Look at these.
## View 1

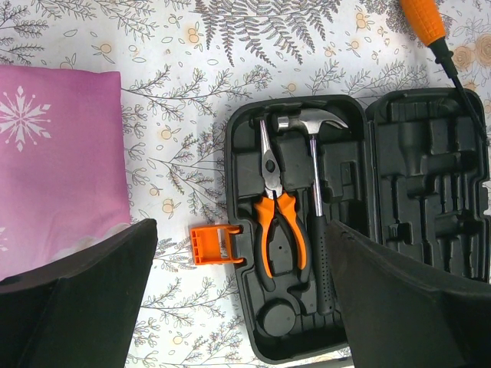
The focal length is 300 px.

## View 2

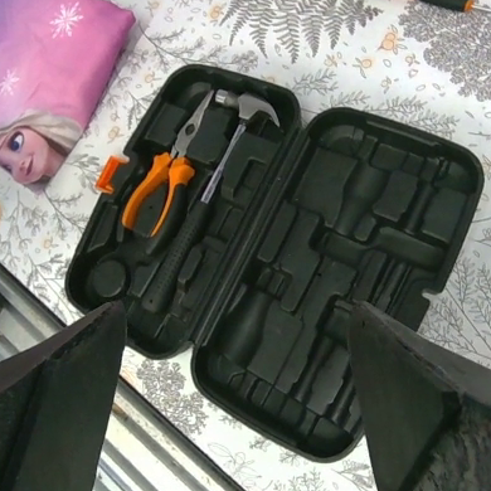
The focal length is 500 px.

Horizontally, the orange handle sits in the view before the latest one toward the right.
